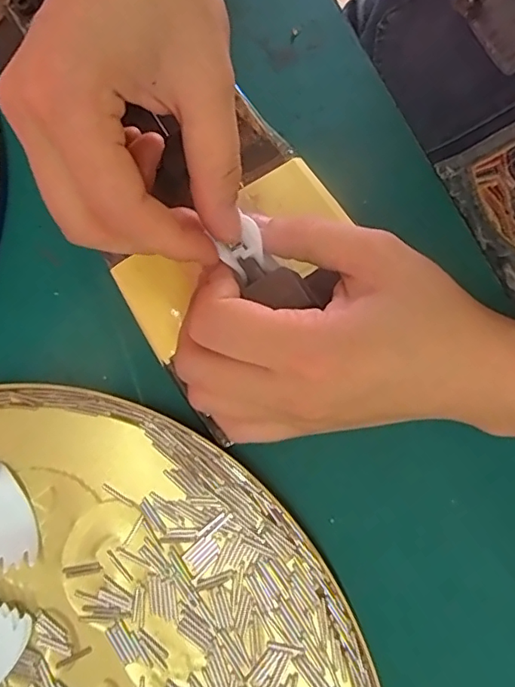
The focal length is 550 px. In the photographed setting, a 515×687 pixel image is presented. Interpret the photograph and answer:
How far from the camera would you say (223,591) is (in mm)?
242

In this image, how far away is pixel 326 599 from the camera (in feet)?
0.793

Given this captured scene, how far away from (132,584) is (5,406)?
0.316 ft

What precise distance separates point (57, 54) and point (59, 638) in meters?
0.225

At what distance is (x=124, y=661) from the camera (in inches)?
9.37

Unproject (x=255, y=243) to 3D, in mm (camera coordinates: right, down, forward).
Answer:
(-1, -39, 210)

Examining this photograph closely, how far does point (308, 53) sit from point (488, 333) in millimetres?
173

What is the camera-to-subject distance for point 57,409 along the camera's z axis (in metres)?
0.252

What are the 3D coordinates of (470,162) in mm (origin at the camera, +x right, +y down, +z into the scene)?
(122, -105, 315)

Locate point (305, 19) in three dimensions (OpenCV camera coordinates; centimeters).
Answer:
(2.6, -17.3, 28.0)

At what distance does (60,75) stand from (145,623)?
0.700 ft

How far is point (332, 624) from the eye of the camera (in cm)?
24.1

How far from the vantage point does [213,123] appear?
0.582 ft

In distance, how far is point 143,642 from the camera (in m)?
0.239

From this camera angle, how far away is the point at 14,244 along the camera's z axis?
263mm

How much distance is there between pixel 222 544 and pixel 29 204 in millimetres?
183

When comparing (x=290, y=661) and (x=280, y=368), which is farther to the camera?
(x=290, y=661)

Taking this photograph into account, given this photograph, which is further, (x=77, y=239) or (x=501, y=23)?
(x=501, y=23)

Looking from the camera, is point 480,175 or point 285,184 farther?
point 480,175

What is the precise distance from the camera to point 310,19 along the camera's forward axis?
28.0 cm

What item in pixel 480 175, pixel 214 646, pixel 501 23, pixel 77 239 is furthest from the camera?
pixel 480 175

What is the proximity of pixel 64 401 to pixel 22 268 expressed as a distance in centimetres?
6.9

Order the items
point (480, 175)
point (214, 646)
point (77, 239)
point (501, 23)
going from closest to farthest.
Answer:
point (77, 239)
point (214, 646)
point (501, 23)
point (480, 175)
